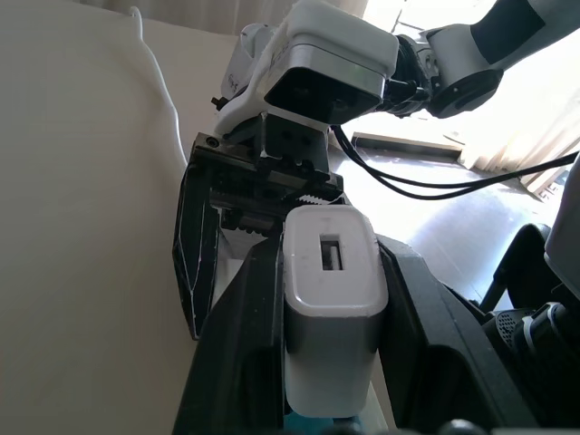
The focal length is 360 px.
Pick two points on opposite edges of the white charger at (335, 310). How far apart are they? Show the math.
Actual size ~ 5.6 cm
Edges: (334, 205), (338, 417)
Apparent size = sqrt((338 - 334)**2 + (417 - 205)**2) = 212 px
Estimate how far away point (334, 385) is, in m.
0.086
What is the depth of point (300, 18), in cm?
12.0
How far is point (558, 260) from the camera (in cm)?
27.3
